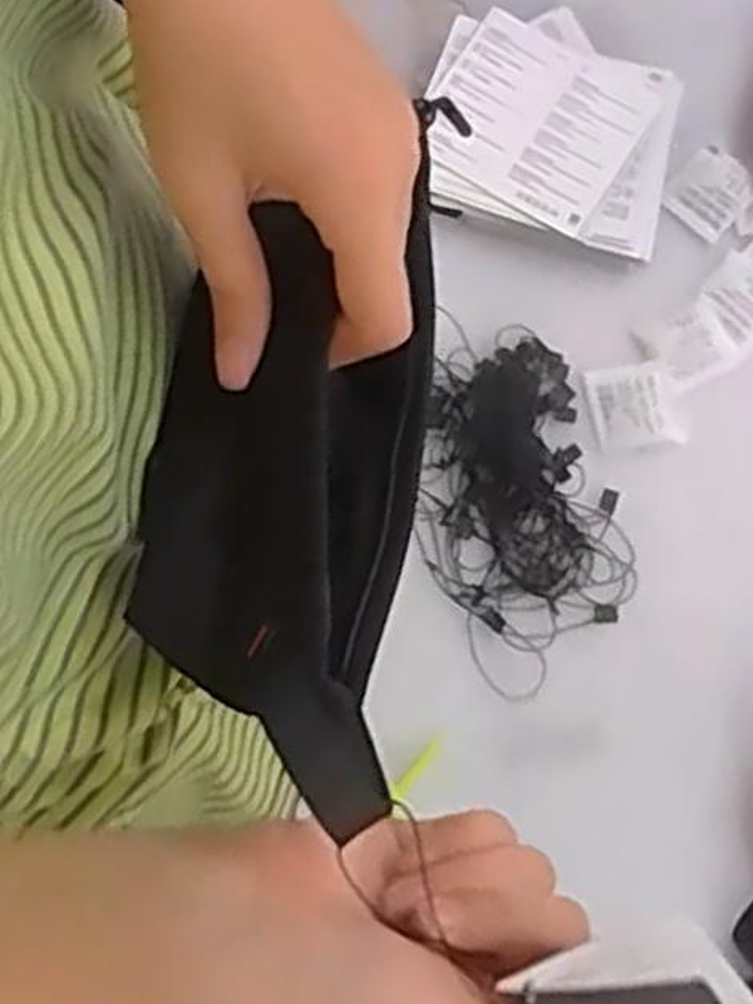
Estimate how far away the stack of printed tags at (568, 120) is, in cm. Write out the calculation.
Edge pixels: (428, 82), (670, 152)
True size ≈ 12.7 cm
Size in pixels = √((670 − 428)² + (152 − 82)²) = 252 px
Focal length ≈ 1190 px
Depth = focal length × true size / size in pixels = 1190 × 12.7 / 252 = 60.0 cm
